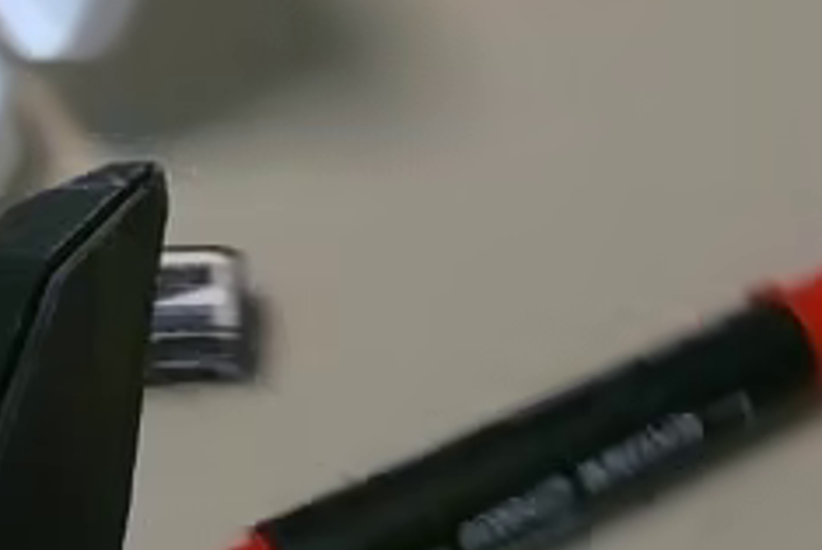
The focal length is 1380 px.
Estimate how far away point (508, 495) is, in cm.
18.1
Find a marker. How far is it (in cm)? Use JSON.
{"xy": [390, 544], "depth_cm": 17.4}
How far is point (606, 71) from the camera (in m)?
0.26
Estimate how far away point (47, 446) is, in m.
0.09
